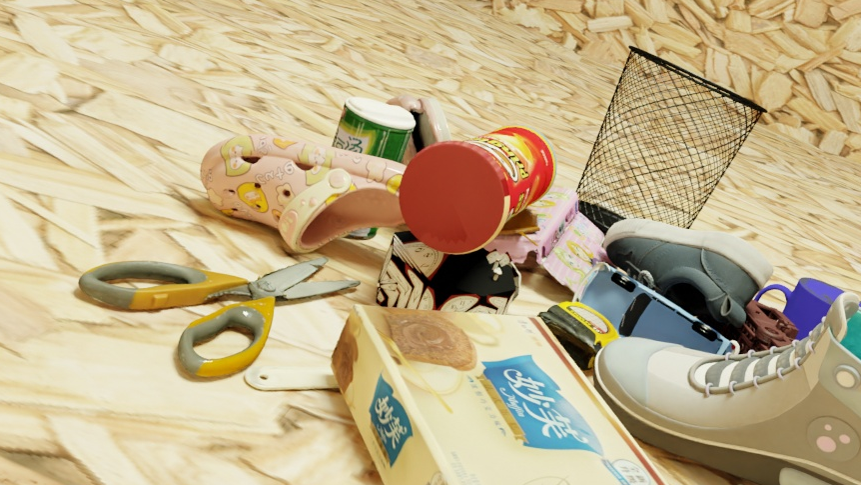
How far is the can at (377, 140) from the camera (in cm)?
85.9
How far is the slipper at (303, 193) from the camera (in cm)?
78.0
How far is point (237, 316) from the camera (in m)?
0.66
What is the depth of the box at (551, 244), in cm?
98.4
